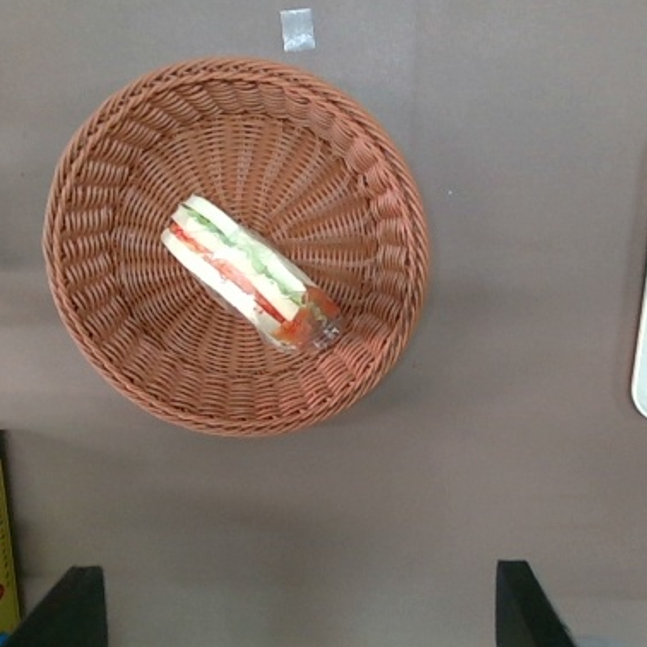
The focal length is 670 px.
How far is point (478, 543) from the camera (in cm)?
64.1
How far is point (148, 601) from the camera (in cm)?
65.4
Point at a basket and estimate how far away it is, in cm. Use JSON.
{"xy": [103, 338], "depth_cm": 53.8}
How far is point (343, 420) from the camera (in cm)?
60.5
